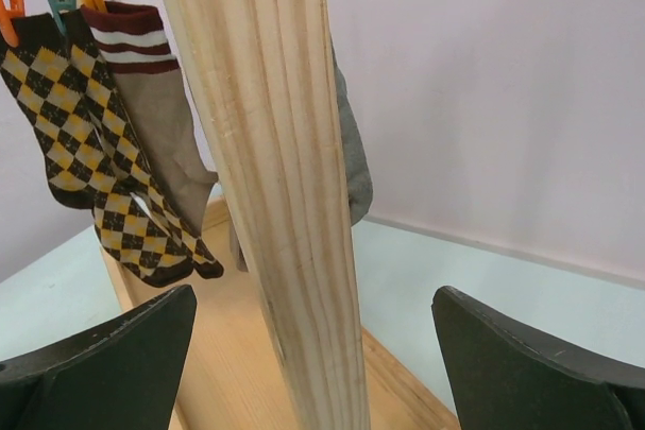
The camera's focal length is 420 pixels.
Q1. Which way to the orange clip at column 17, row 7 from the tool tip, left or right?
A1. left

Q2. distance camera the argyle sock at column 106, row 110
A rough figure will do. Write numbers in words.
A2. thirty-nine centimetres

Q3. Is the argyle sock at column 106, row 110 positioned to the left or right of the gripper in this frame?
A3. left

